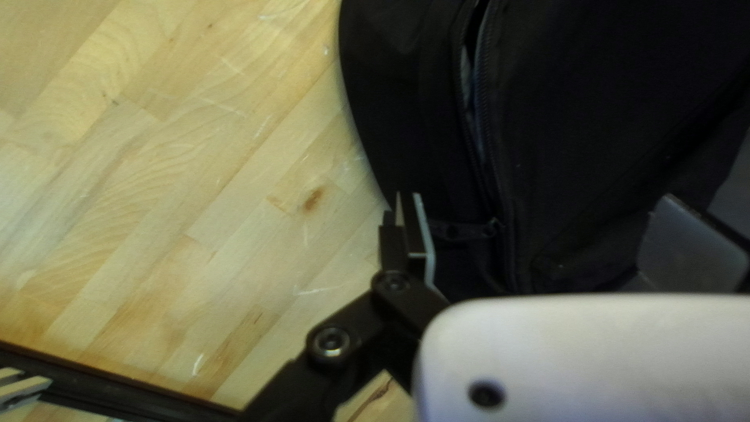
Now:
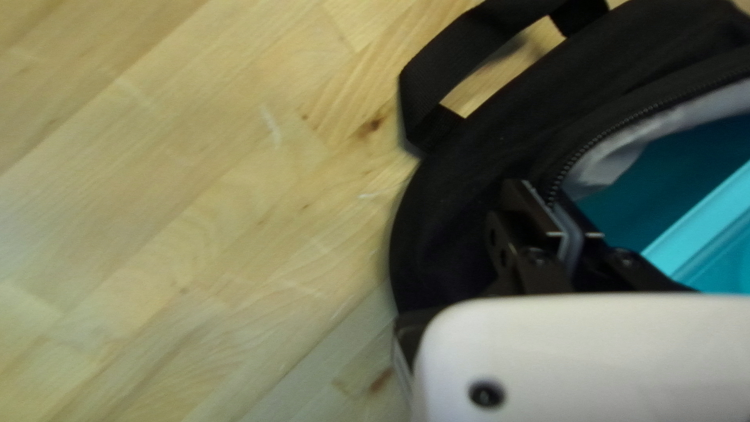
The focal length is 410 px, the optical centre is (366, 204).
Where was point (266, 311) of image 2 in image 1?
[193, 126]
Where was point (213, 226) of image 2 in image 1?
[128, 42]
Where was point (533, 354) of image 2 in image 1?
on the gripper
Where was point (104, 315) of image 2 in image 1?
[50, 122]
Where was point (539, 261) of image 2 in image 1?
on the gripper
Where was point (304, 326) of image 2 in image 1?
[231, 143]
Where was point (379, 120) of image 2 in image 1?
out of view
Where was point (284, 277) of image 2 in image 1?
[203, 94]
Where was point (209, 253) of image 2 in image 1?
[131, 68]
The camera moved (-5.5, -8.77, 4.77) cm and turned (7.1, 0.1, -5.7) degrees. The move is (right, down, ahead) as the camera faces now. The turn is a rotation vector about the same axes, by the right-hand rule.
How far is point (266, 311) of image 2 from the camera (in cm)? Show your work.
Match in image 1: (193, 126)
Lens distortion: small
Without the rotation = (193, 126) rotated by (-7.1, -0.1, 5.7) degrees = (201, 161)
Disparity in y = 161 - 311 = -150 px
Pixels from centre = 161 - 204 = -43 px
Depth = (focal length * move down - pixels from centre * move ahead) / disparity = (410 * (-8.77) - (-43) * 4.77) / (-150) = (-3595.7 - (-205.11)) / (-150) = -3390.59 / (-150) = 22.6 cm
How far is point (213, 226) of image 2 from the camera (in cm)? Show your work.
Match in image 1: (128, 42)
Lens distortion: small
Without the rotation = (128, 42) rotated by (-7.1, -0.1, 5.7) degrees = (151, 77)
Disparity in y = 77 - 226 = -149 px
Pixels from centre = 77 - 204 = -127 px
Depth = (focal length * move down - pixels from centre * move ahead) / disparity = (410 * (-8.77) - (-127) * 4.77) / (-149) = (-3595.7 - (-605.79)) / (-149) = -2989.91 / (-149) = 20.1 cm
